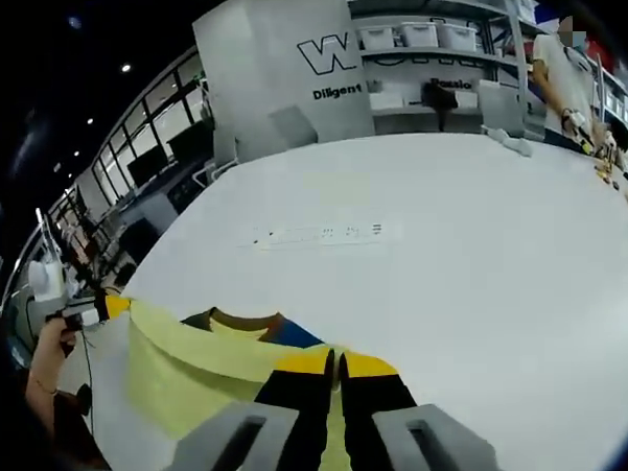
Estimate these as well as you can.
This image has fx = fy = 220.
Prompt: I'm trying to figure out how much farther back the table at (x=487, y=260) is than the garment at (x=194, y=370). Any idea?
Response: 3.3 centimetres

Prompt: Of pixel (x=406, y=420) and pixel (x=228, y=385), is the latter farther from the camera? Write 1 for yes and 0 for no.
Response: 1

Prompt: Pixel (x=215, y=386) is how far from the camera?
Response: 18.4 centimetres

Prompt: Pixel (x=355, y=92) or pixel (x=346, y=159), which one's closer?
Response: pixel (x=346, y=159)

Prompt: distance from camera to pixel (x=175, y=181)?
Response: 182.4 centimetres

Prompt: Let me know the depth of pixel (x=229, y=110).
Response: 201.7 centimetres

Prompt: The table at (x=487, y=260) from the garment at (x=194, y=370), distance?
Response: 40.8 centimetres

